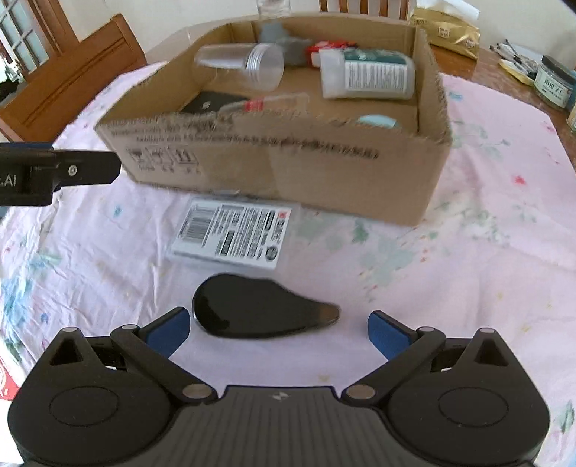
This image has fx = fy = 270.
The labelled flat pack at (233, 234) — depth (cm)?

18.1 centimeters

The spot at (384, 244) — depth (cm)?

17.3 centimeters

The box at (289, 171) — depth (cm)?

16.3 centimeters

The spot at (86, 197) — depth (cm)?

23.9 centimeters

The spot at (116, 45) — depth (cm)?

44.9 centimeters

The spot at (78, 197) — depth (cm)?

24.1 centimeters

